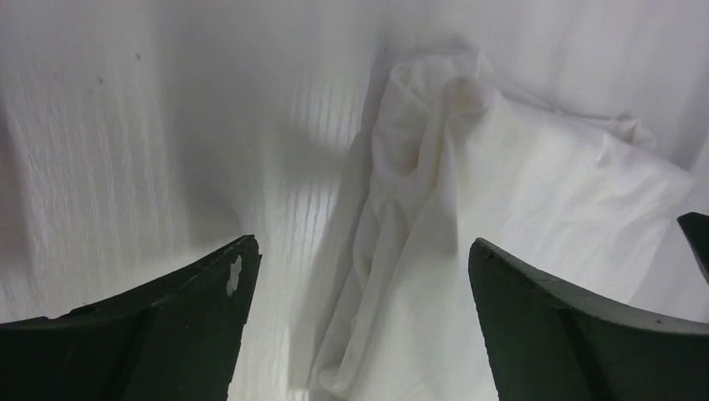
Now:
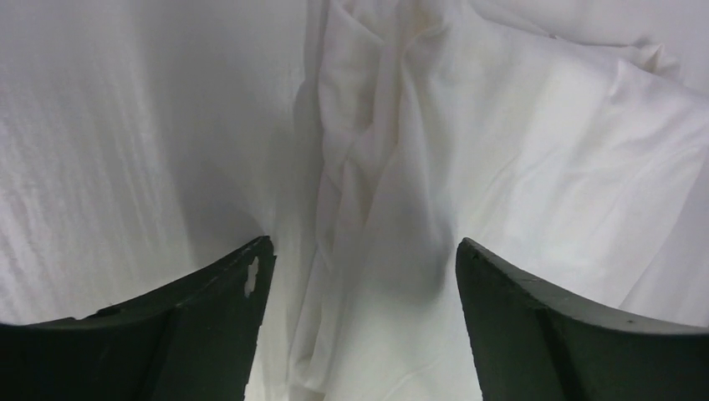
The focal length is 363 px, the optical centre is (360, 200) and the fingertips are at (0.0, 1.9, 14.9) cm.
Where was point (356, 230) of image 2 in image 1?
[392, 257]
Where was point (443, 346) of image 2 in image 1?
[454, 359]
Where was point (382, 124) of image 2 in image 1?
[424, 172]
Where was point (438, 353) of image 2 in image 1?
[449, 366]
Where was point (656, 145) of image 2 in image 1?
[633, 203]
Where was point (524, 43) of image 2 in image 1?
[536, 118]
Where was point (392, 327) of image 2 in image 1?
[414, 340]
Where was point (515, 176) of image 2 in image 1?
[518, 221]
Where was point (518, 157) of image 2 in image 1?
[521, 205]
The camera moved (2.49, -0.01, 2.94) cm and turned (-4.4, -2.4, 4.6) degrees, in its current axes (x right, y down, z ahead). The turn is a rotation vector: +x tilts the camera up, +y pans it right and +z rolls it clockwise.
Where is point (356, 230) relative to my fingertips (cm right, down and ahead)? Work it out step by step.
Match in image 1: (392, 257)
Lens distortion: small
Corrected for the turn = (392, 257) rotated by (4.4, 2.4, -4.6) degrees = (410, 226)
Parallax in x = 410 − 356 = 54 px
Pixels from centre = 410 − 360 = 50 px
Depth = (focal length × move right − pixels from centre × move ahead) / parallax = (363 × 2.49 − 50 × 2.94) / 54 = (903.87 − 147) / 54 = 756.87 / 54 = 14.0 cm
Right of the camera = (x − centre x) × depth / focal length = (356 − 360) × 14.0 / 363 = -0.2 cm
Down from the camera = (y − centre y) × depth / focal length = (230 − 200) × 14.0 / 363 = 1.2 cm
From the fingertips = (right, down, depth) − fingertips = (-0.2, 1.2, 14.0) − (0.0, 1.9, 14.9) = (-0.2, -0.7, -0.9) cm
Between the fingers? maybe
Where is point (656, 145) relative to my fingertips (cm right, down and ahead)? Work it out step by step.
Match in image 1: (633, 203)
Lens distortion: small
Corrected for the turn = (633, 203) rotated by (4.4, 2.4, -4.6) degrees = (657, 151)
Parallax in y = 151 − 145 = 6 px, too small to triangulate
Depth ≈ 20.1 cm
Right of the camera ≈ 16.7 cm
Down from the camera ≈ -3.1 cm
From the fingertips = (right, down, depth) − fingertips = (16.7, -3.1, 20.1) − (0.0, 1.9, 14.9) = (16.7, -5.0, 5.2) cm
Between the fingers? no
